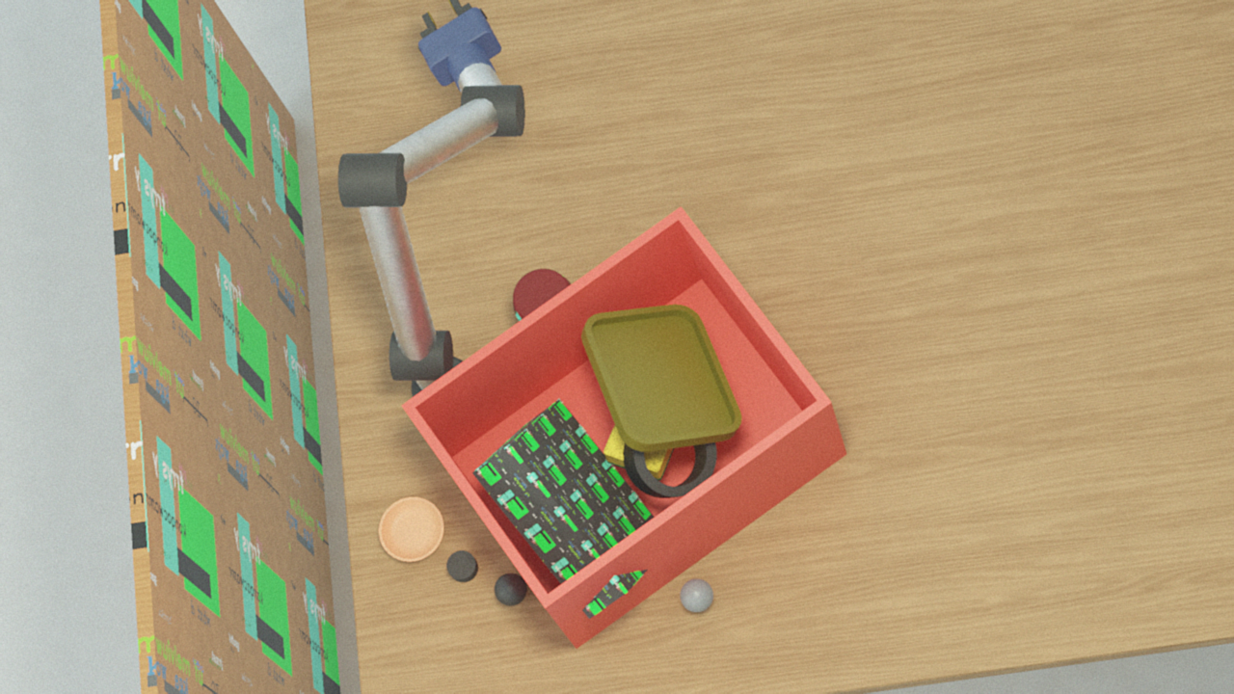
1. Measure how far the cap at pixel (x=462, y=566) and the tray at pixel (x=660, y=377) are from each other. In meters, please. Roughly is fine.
0.4
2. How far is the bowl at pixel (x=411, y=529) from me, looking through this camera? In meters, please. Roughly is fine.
3.8
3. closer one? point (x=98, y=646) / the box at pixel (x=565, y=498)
box at pixel (x=565, y=498)
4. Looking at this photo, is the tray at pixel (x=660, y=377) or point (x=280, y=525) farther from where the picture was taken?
point (x=280, y=525)
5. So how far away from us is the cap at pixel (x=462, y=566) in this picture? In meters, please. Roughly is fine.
3.8
